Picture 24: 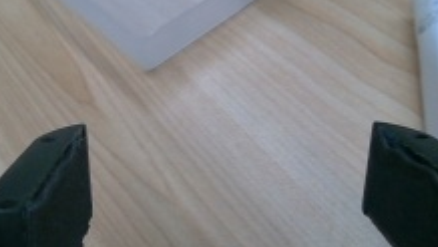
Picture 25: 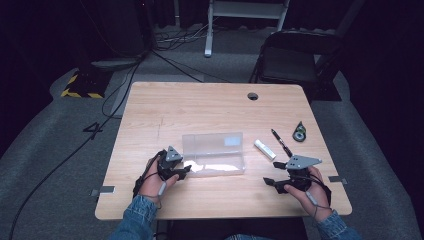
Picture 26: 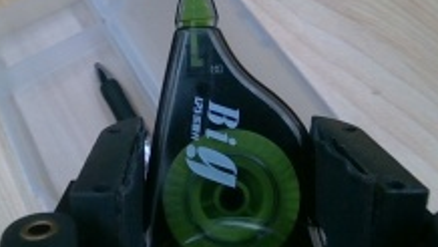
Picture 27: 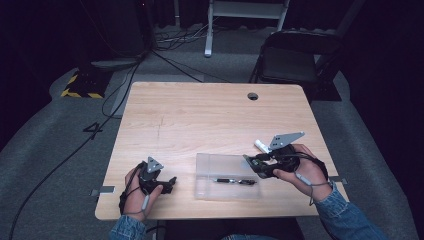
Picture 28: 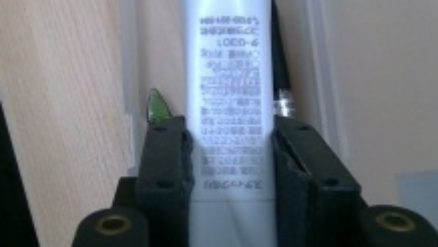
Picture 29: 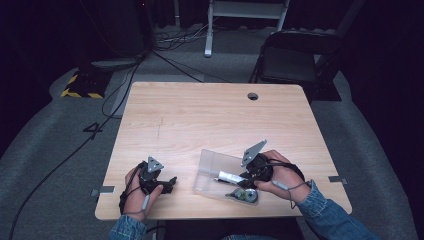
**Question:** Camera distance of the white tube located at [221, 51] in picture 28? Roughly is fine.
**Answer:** 9 cm from the camera.

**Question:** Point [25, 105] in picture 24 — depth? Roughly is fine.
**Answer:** 17 cm from the camera.

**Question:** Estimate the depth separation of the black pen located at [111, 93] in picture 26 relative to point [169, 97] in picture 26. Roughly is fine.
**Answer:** 13 cm, approximately.

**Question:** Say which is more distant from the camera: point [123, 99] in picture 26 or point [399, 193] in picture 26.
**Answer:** Point [123, 99] in picture 26, it's more distant.

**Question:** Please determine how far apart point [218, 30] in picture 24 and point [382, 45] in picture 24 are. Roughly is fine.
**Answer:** 7 cm or so.

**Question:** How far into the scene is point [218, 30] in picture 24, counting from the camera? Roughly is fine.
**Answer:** It's roughly 19 cm from the lens.

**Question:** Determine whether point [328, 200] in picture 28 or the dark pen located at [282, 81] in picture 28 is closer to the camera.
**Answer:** Point [328, 200] in picture 28 is nearer the lens.

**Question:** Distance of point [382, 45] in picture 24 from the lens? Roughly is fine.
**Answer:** It's roughly 19 cm from the lens.

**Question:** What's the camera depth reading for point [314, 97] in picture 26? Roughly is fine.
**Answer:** Around 24 cm.

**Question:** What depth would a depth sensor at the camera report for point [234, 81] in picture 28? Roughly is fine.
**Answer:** It's 9 cm away.

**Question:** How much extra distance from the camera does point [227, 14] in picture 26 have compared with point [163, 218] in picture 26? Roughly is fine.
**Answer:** 17 cm farther.

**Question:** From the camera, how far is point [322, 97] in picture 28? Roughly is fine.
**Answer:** Roughly 18 cm from the viewpoint.

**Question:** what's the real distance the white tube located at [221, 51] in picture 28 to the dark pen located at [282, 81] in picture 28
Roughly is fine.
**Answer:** My estimate is 8 cm.

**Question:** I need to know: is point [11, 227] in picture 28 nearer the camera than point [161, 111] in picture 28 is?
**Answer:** No

